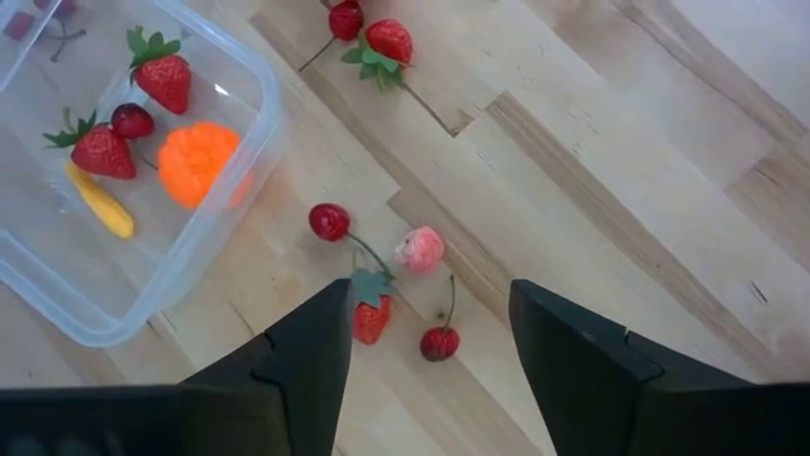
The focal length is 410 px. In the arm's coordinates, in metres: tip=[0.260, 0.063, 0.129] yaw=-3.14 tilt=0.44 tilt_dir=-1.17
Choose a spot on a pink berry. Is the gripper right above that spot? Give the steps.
Pink berry: pixel (20, 23)
Going straight down, the gripper lands at: (463, 268)
Error right in the picture ≈ -0.319 m
Error up in the picture ≈ 0.174 m
Picture right, in the arm's axes = (cos(yaw), sin(yaw)) = (cos(-3.14), sin(-3.14)) = (-1.000, -0.002)
Picture up, in the arm's axes = (-sin(yaw), cos(yaw)) = (0.002, -1.000)
Move = error right × picture right + error up × picture up = -0.319 × (-1.000, -0.002) + 0.174 × (0.002, -1.000) = (0.319, -0.173) m
Goal = tip + move = (0.260, 0.063) + (0.319, -0.173) = (0.579, -0.110) m
Distance to move = √(0.319² + (-0.173)²) = 0.363 m
Lined up (within 0.02 m)? 0.363 ≥ 0.02, so no
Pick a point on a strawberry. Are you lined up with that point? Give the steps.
Strawberry: pixel (161, 71)
Going straight down, the gripper lands at: (463, 268)
Error right in the picture ≈ -0.180 m
Error up in the picture ≈ 0.118 m
Picture right, in the arm's axes = (cos(yaw), sin(yaw)) = (cos(-3.14), sin(-3.14)) = (-1.000, -0.002)
Picture up, in the arm's axes = (-sin(yaw), cos(yaw)) = (0.002, -1.000)
Move = error right × picture right + error up × picture up = -0.180 × (-1.000, -0.002) + 0.118 × (0.002, -1.000) = (0.180, -0.118) m
Goal = tip + move = (0.260, 0.063) + (0.180, -0.118) = (0.440, -0.055) m
Distance to move = √(0.180² + (-0.118)²) = 0.215 m
Lined up (within 0.02 m)? 0.215 ≥ 0.02, so no
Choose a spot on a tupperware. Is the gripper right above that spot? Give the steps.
Tupperware: pixel (96, 279)
Going straight down, the gripper lands at: (463, 268)
Error right in the picture ≈ -0.248 m
Error up in the picture ≈ -0.011 m
Picture right, in the arm's axes = (cos(yaw), sin(yaw)) = (cos(-3.14), sin(-3.14)) = (-1.000, -0.002)
Picture up, in the arm's axes = (-sin(yaw), cos(yaw)) = (0.002, -1.000)
Move = error right × picture right + error up × picture up = -0.248 × (-1.000, -0.002) + (-0.011) × (0.002, -1.000) = (0.248, 0.011) m
Goal = tip + move = (0.260, 0.063) + (0.248, 0.011) = (0.508, 0.074) m
Distance to move = √(0.248² + 0.011²) = 0.248 m
Lined up (within 0.02 m)? 0.248 ≥ 0.02, so no
